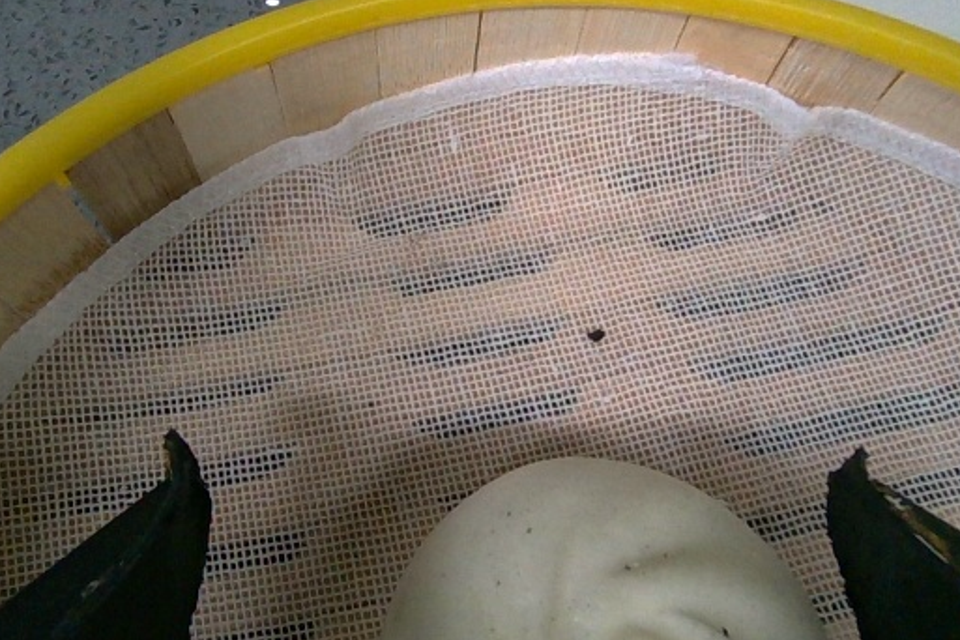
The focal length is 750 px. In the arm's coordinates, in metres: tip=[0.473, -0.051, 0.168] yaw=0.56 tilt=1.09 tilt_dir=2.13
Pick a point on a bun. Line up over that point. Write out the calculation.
Bun: at (603, 624)
Going straight down, the gripper lands at: (507, 494)
Gap right in the picture ≈ 0.008 m
Gap up in the picture ≈ -0.019 m
Picture right, in the arm's axes = (cos(yaw), sin(yaw)) = (cos(0.56), sin(0.56)) = (0.847, 0.531)
Picture up, in the arm's axes = (-sin(yaw), cos(yaw)) = (-0.531, 0.847)
Move = gap right · picture right + gap up · picture up = 0.008 · (0.847, 0.531) + (-0.019) · (-0.531, 0.847) = (0.017, -0.012) m
Target = tip + move = (0.473, -0.051) + (0.017, -0.012) = (0.490, -0.063) m
Distance to move = √(0.017² + (-0.012)²) = 0.021 m
Already lined up (within 0.02 m)? 0.021 ≥ 0.02, so no
